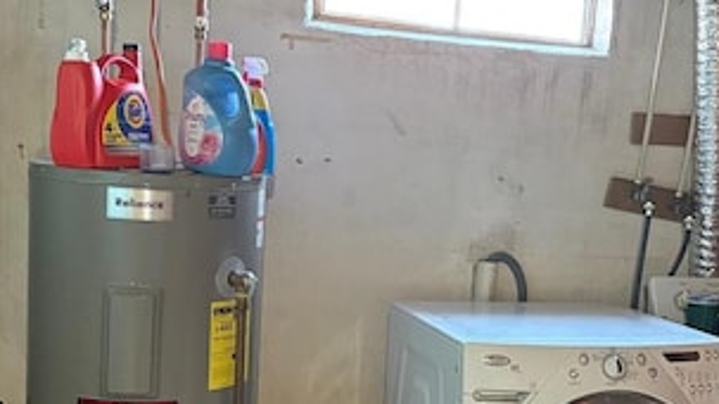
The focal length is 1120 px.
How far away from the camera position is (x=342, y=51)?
276 cm

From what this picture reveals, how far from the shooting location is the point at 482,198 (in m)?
2.88

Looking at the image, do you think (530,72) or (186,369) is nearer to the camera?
(186,369)

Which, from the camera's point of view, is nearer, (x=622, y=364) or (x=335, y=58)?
(x=622, y=364)

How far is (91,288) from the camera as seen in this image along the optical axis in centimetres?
218

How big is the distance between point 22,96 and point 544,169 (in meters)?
1.26

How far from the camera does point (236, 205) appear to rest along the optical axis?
7.36 ft

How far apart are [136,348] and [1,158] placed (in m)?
0.70

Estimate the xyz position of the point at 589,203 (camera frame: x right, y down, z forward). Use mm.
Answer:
(608, 1, 2938)

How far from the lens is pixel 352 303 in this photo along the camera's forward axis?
9.25 ft

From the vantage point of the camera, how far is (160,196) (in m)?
2.15

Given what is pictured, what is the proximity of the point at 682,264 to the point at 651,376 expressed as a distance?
83 cm

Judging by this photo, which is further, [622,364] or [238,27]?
[238,27]

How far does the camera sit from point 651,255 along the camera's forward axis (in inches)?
117

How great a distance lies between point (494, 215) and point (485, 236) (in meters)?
0.06

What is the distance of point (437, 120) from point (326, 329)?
1.94 feet

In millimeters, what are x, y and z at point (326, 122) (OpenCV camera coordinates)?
(-77, -190, 2765)

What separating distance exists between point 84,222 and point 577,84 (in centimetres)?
134

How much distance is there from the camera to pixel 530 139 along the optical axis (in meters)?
2.89

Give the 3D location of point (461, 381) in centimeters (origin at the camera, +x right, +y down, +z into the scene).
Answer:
(20, 35, 220)

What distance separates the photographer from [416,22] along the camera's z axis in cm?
289
